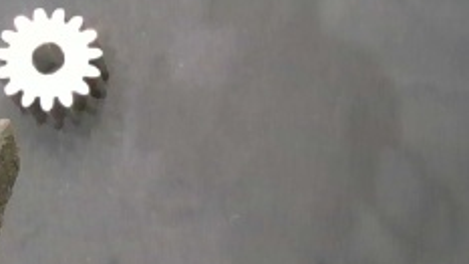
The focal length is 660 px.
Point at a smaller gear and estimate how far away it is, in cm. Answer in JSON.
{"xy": [53, 61], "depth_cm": 32.4}
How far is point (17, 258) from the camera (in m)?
0.32
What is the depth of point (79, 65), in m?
0.31
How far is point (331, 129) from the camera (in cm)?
33.7
